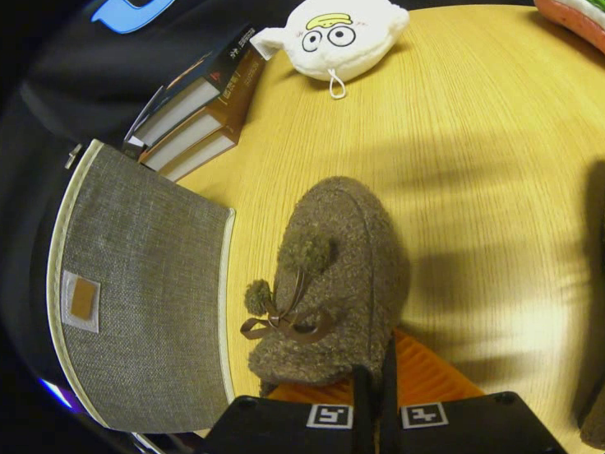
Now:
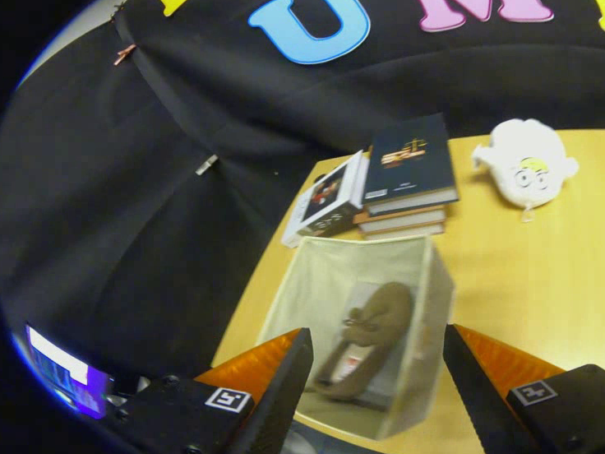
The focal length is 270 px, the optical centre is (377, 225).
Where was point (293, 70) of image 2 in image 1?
[127, 41]
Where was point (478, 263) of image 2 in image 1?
[265, 172]
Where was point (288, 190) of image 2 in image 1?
hidden
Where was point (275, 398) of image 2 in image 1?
on the gripper
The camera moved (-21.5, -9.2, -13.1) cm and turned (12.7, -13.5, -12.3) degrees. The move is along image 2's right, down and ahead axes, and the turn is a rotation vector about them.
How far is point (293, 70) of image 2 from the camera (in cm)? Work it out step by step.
Same point in image 1: (127, 41)
Lens distortion: too large to triangulate
Depth ~ 67.8 cm
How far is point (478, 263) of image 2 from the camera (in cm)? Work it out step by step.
Same point in image 1: (265, 172)
Lens distortion: too large to triangulate
Depth ~ 42.9 cm
